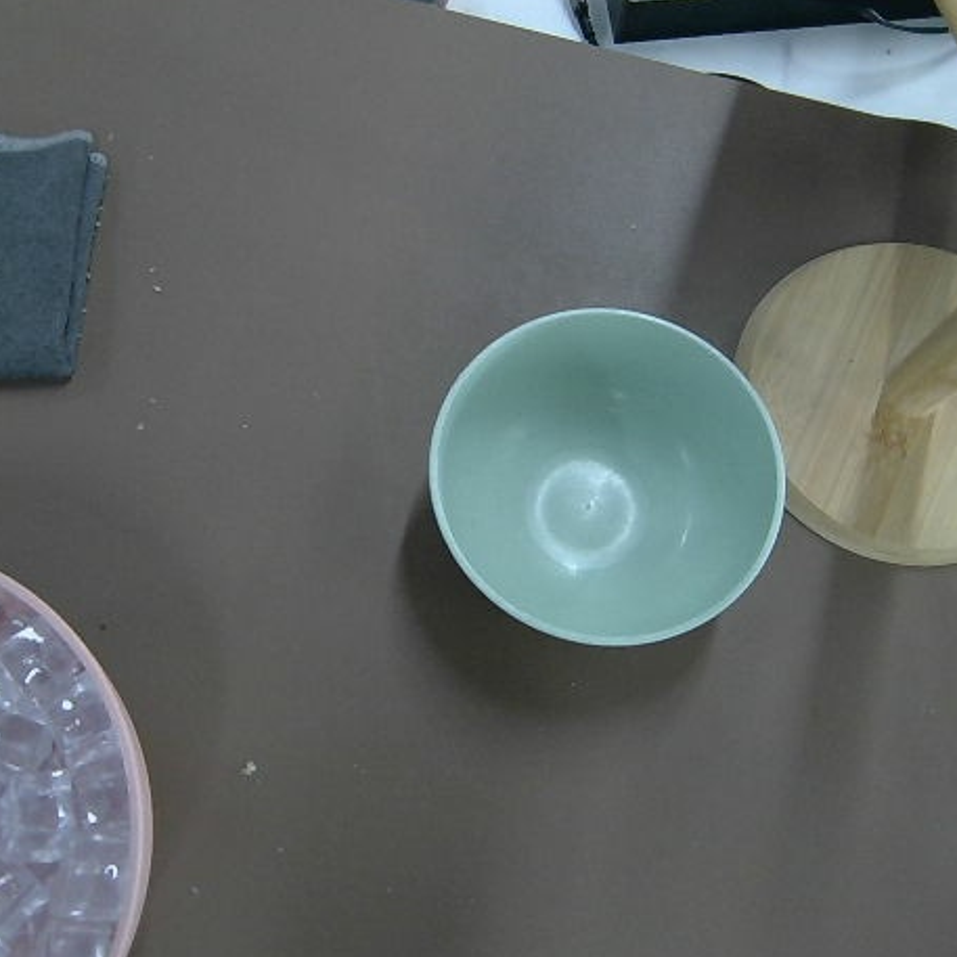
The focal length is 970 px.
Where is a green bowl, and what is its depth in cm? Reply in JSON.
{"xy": [610, 463], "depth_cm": 41.6}
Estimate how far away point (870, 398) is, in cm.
42.3
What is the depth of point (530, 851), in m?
0.380
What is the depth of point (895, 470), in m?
0.414
